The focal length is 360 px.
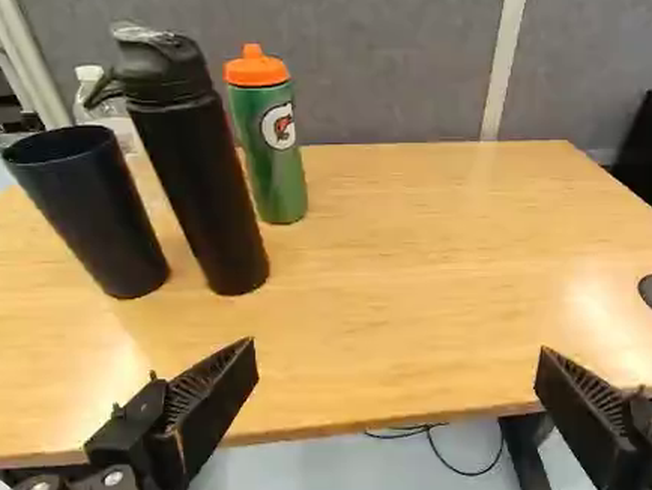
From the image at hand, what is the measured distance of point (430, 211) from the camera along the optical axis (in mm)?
553

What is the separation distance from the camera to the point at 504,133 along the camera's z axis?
778 mm

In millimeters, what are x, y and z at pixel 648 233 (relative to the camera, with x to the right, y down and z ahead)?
(475, -20, 455)

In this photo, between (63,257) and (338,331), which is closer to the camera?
(338,331)

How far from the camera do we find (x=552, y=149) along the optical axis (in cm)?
71.0

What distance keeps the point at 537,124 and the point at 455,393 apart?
715 mm

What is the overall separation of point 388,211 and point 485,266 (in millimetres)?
185

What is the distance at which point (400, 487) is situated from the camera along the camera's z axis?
818 mm

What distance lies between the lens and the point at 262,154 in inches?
19.18

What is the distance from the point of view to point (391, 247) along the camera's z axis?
48.6 cm

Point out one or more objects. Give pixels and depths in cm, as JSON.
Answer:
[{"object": "green bottle", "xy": [272, 160], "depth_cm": 49.2}, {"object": "black bottle", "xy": [209, 191], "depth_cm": 36.3}, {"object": "cup", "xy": [96, 214], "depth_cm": 38.7}, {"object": "desk", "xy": [425, 259], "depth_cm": 45.8}]

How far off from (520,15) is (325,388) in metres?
0.749

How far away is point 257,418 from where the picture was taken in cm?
31.3

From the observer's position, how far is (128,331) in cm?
41.3

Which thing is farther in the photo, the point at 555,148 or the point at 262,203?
the point at 555,148

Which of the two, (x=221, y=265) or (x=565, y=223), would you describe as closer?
(x=221, y=265)

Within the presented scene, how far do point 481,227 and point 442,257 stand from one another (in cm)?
9.9

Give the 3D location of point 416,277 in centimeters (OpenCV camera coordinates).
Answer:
(11.3, 4.0, 43.4)
